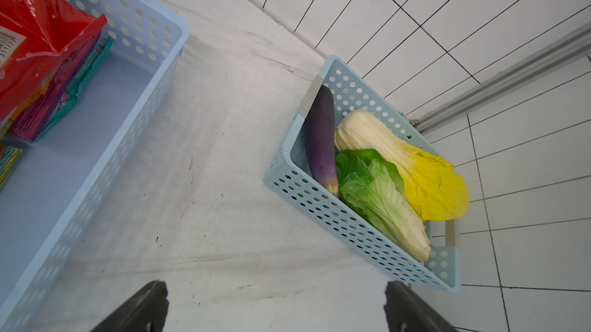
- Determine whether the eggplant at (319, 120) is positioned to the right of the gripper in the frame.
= yep
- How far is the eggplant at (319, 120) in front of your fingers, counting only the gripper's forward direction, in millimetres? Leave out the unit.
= 261
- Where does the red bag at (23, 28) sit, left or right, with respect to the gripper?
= left
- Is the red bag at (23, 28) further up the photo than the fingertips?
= yep
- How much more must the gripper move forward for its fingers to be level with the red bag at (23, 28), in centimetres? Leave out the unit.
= 11.4
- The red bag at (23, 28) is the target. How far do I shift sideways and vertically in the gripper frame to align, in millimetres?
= left: 175, up: 97
